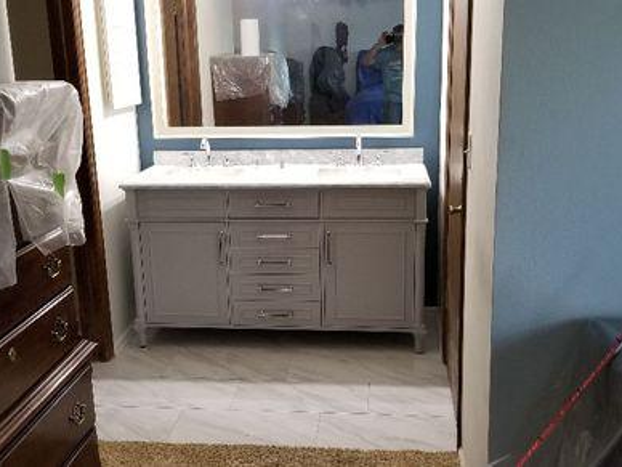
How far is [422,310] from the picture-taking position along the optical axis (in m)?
3.43

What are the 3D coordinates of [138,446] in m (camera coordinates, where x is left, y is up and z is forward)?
(0.63, -0.77, 2.67)

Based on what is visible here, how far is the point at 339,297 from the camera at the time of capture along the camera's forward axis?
3465 millimetres

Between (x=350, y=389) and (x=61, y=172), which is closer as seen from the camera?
(x=61, y=172)

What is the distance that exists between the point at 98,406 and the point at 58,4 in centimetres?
165

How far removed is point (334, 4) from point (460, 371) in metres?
2.02

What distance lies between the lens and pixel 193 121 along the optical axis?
3.89m

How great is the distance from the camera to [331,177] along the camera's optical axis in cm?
342

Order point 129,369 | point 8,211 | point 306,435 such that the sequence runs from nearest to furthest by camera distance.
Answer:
point 8,211
point 306,435
point 129,369

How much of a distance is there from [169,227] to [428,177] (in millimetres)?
1241

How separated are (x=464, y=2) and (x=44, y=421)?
1.82 meters

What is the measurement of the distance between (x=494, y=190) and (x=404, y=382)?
1725 mm

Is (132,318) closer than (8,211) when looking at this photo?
No

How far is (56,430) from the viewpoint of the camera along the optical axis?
5.50ft

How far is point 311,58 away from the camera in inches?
149

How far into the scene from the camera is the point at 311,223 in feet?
11.1

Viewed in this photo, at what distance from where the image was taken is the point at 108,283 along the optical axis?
3.42m

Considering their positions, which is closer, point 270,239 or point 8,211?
point 8,211

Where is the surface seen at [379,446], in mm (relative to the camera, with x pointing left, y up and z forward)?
(-243, -763, 2660)

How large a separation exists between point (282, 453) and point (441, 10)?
224 cm

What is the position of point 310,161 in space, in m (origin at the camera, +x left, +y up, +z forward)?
(0.00, 0.38, 3.85)

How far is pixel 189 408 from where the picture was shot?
9.76ft

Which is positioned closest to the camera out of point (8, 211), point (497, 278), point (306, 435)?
point (8, 211)
